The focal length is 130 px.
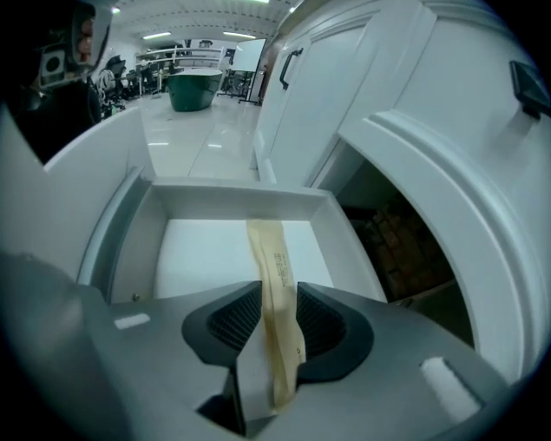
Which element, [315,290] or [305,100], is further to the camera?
[305,100]

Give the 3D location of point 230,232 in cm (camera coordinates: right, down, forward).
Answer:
(-5.5, 1.4, 15.5)

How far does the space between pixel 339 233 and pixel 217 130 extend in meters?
1.32

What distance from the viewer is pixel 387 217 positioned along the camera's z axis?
38.3 centimetres

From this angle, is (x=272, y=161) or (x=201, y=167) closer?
(x=272, y=161)

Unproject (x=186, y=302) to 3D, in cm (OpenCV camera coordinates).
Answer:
(-4.5, 4.2, 5.3)

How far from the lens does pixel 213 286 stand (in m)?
0.12

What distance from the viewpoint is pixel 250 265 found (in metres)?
0.14

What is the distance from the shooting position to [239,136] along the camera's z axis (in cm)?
99.3

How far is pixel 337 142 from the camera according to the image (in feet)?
0.43

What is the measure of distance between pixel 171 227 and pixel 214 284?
85 millimetres

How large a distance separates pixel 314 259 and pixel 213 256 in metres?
0.12

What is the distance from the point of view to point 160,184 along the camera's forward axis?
10.4cm

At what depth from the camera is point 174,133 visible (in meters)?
0.80

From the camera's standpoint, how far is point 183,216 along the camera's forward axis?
5.54 inches

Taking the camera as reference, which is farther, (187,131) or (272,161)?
(187,131)

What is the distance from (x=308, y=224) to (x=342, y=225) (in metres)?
0.06
